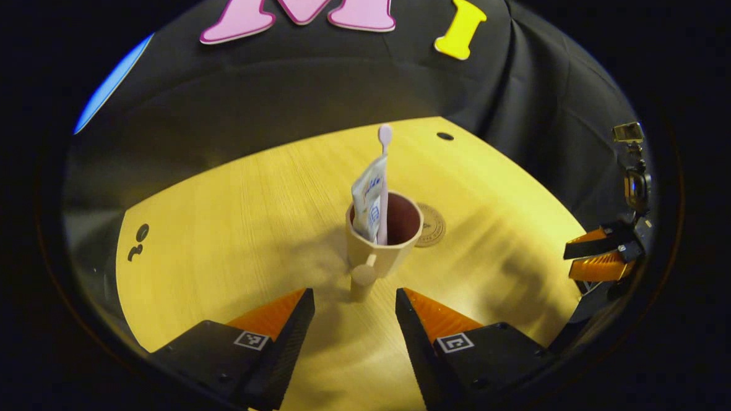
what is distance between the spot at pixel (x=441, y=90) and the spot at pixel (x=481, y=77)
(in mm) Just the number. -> 215
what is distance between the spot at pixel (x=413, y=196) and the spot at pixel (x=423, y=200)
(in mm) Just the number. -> 18
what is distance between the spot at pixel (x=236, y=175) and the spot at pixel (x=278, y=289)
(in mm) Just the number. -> 282
